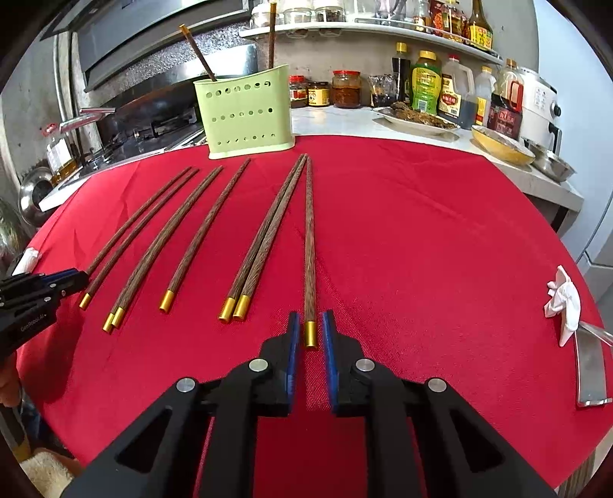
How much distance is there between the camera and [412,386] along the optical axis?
0.223 feet

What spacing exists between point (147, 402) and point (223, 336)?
0.067m

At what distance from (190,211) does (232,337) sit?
0.529 ft

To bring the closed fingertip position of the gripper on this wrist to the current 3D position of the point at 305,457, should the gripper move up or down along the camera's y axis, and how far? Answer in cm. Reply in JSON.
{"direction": "down", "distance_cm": 5.5}

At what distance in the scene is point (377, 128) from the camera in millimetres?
439

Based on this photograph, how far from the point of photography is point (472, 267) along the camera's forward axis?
0.510 feet

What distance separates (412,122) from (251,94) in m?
0.352

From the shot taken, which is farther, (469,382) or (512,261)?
(512,261)

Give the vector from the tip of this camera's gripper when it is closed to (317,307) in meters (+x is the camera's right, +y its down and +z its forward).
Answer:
(0.004, -0.009, 0.013)

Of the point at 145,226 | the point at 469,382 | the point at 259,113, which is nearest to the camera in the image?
the point at 469,382

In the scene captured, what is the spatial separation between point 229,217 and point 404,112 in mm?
495

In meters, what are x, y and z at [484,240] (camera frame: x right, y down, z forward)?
(0.164, -0.020, 0.177)

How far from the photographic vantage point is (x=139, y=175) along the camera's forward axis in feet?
1.117

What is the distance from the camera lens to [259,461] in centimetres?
8.0

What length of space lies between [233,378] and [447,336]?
0.396 feet

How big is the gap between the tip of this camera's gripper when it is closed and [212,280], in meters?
0.080

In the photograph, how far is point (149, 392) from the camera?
10.0cm

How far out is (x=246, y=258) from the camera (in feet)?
0.555

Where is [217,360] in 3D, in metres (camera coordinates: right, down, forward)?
(-0.052, 0.056, 0.119)

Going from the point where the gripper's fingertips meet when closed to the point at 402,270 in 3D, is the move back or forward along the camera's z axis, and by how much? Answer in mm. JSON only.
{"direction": "forward", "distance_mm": 29}

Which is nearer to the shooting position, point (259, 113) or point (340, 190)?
point (340, 190)

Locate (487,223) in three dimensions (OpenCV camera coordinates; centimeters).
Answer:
(18.7, -4.0, 19.4)

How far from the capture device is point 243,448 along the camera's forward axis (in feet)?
0.139

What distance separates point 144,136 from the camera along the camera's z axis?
0.549 meters

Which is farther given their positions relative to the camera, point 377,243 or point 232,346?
point 377,243

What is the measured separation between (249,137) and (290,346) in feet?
1.075

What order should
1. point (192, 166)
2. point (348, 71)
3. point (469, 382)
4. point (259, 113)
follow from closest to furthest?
point (469, 382) → point (259, 113) → point (192, 166) → point (348, 71)
